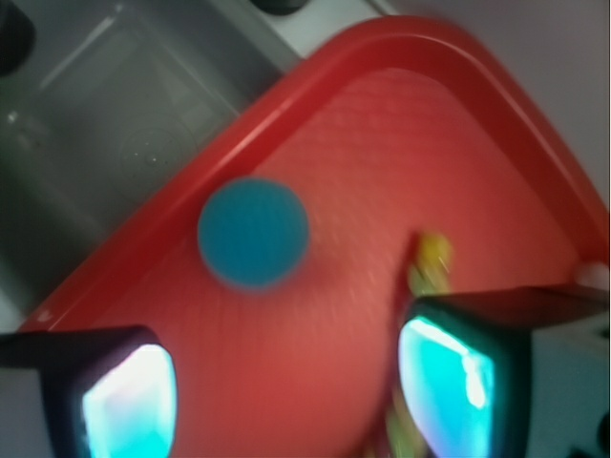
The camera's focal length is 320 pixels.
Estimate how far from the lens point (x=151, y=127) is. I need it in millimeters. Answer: 138 mm.
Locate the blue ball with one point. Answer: (x=253, y=233)
